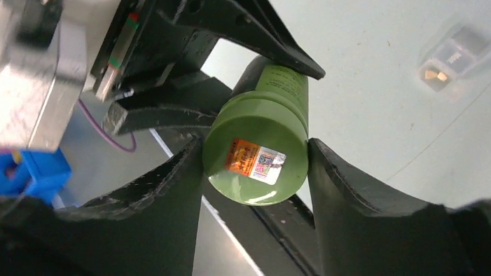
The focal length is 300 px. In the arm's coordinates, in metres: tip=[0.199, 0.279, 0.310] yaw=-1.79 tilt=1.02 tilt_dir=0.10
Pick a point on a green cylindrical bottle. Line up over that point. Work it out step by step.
Green cylindrical bottle: pixel (254, 155)
Going straight down, the gripper lands at: (257, 143)
Gap right in the picture: about 0.008 m
Gap up in the picture: about -0.004 m
Picture right, in the arm's axes = (cos(yaw), sin(yaw)) = (cos(-1.79), sin(-1.79)) = (-0.217, -0.976)
Picture up, in the arm's axes = (-sin(yaw), cos(yaw)) = (0.976, -0.217)
Move = gap right * picture right + gap up * picture up = 0.008 * (-0.217, -0.976) + (-0.004) * (0.976, -0.217) = (-0.006, -0.007) m
Target = tip + move = (0.199, 0.279) + (-0.006, -0.007) = (0.193, 0.272) m
Distance to move = sqrt((-0.006)^2 + (-0.007)^2) = 0.009 m
Lined up before the move (within 0.02 m)? 0.009 < 0.02, so yes
